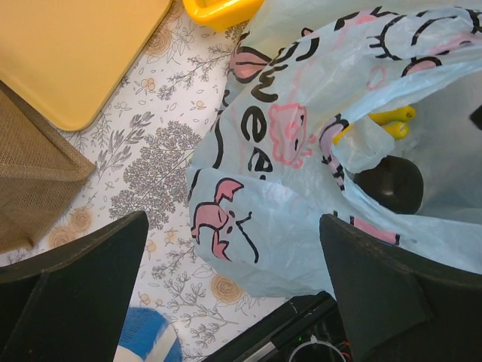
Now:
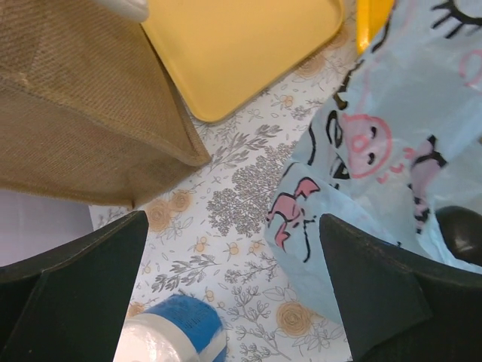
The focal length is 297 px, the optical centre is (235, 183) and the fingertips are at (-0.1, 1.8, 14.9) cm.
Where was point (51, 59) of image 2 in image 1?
out of view
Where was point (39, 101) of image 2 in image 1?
out of view
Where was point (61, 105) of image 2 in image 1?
out of view
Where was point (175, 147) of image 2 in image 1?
[44, 169]
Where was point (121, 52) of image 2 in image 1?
out of view
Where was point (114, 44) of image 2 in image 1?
out of view
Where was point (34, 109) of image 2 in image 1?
out of view
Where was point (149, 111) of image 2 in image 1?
out of view
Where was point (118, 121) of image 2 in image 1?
out of view
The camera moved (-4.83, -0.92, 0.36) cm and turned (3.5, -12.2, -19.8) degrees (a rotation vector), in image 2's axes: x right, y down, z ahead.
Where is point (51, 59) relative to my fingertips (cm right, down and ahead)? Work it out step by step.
In image 1: out of view, so can't triangulate
Depth ≈ 19.1 cm
Right of the camera ≈ -12.0 cm
Down from the camera ≈ -8.1 cm
Offset = (right, down, depth) − fingertips = (-12.0, -8.1, 19.1) − (-0.1, 1.8, 14.9) = (-11.9, -9.9, 4.2) cm
If I closed now, would that point be between the fingertips? no
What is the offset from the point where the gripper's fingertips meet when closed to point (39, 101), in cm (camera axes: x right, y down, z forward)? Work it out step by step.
In image 1: out of view, so can't triangulate
Depth ≈ 19.6 cm
Right of the camera ≈ -13.1 cm
Down from the camera ≈ -5.5 cm
Offset = (right, down, depth) − fingertips = (-13.1, -5.5, 19.6) − (-0.1, 1.8, 14.9) = (-13.0, -7.3, 4.7) cm
If I closed now, would that point be between the fingertips? no
